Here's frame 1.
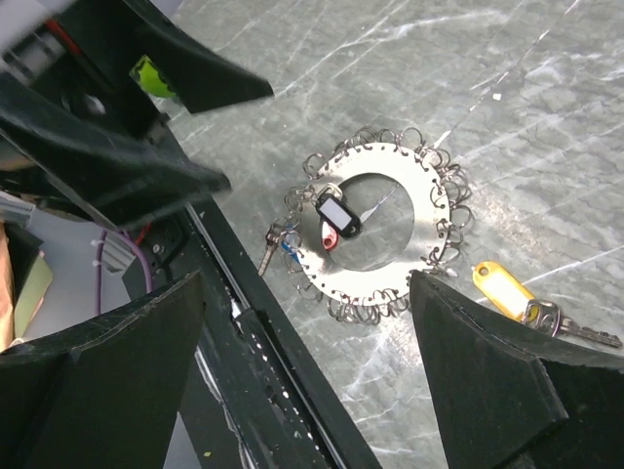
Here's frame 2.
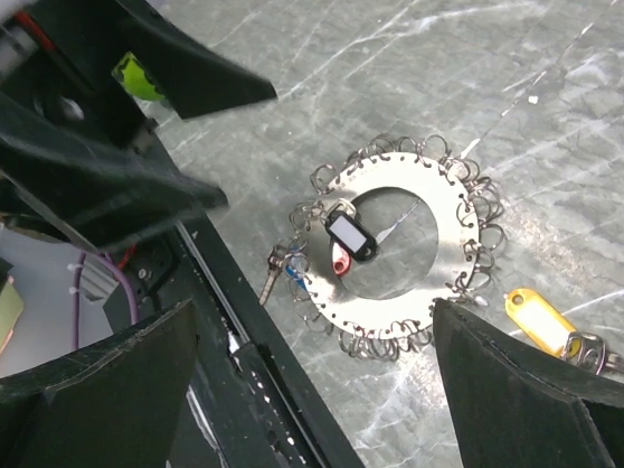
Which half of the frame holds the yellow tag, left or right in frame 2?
right

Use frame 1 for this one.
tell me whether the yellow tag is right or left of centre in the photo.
right

